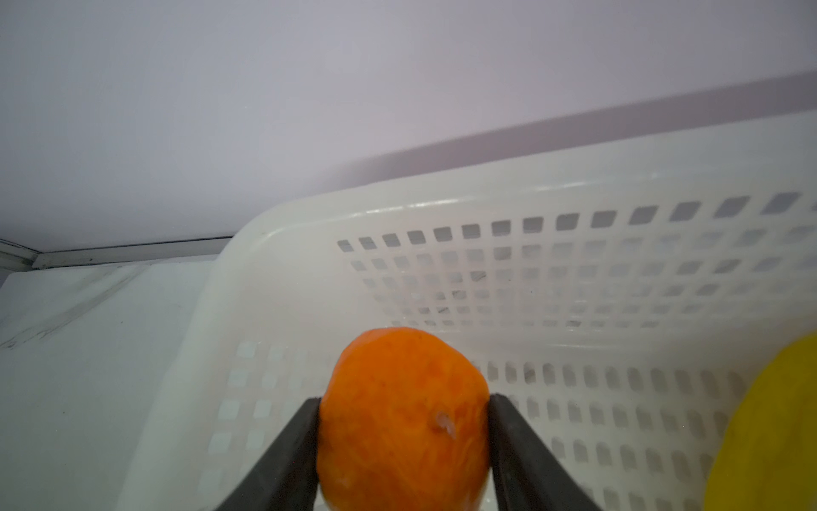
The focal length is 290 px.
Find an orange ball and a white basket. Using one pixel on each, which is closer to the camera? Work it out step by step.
Orange ball: at (404, 403), depth ≈ 7.8 cm
White basket: at (614, 270), depth ≈ 11.5 cm
Depths: 7.8 < 11.5
Closer to the camera: orange ball
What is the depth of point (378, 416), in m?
0.07
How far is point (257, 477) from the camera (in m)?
0.06
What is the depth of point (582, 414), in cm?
14.3
